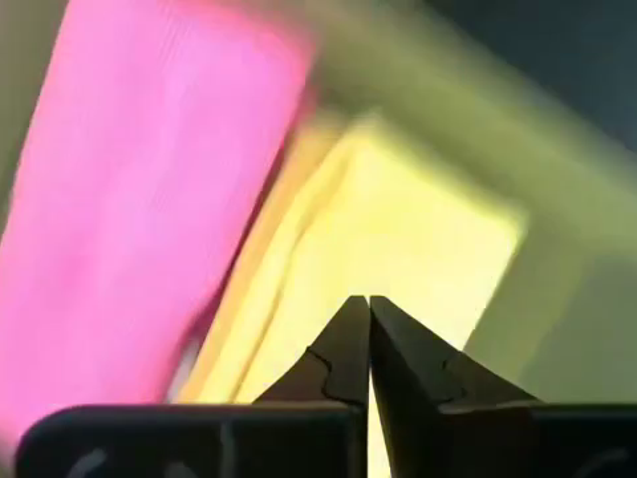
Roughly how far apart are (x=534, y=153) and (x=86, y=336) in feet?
0.650

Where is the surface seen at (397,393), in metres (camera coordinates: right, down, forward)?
(0.014, 0.028, 0.078)

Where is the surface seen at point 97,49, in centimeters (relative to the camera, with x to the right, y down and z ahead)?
(-7.5, -6.4, 14.6)

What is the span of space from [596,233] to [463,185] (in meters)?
0.073

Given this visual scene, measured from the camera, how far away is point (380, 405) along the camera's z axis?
9.2cm

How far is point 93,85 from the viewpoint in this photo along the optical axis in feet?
0.489

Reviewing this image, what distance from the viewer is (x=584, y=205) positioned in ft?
0.632

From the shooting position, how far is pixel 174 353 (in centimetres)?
17.2

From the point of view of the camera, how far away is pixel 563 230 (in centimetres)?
19.4

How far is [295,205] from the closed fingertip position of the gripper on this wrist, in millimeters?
69

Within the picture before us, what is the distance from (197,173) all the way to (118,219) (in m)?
0.034

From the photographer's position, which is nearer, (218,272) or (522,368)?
(218,272)

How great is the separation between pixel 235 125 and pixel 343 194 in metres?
0.048

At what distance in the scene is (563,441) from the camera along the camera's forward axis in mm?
35

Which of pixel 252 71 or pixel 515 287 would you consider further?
pixel 515 287

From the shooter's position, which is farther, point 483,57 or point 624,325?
point 624,325

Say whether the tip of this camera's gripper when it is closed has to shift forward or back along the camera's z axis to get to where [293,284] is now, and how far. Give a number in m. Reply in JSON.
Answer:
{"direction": "forward", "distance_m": 0.063}

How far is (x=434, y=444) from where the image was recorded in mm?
59

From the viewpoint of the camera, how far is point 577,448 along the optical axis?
1.39 inches

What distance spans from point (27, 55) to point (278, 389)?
155mm

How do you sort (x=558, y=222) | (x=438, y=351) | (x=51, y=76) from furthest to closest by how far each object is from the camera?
1. (x=558, y=222)
2. (x=51, y=76)
3. (x=438, y=351)

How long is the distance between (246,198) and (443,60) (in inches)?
3.76

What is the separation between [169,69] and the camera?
0.152m

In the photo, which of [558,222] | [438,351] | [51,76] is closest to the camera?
[438,351]

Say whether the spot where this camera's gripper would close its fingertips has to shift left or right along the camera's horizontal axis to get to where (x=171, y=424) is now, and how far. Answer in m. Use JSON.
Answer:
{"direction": "left", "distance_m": 0.025}

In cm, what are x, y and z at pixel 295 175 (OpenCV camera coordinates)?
(-0.9, -2.4, 16.5)

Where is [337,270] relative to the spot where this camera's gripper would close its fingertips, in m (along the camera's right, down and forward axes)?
(-0.005, -0.007, 0.066)
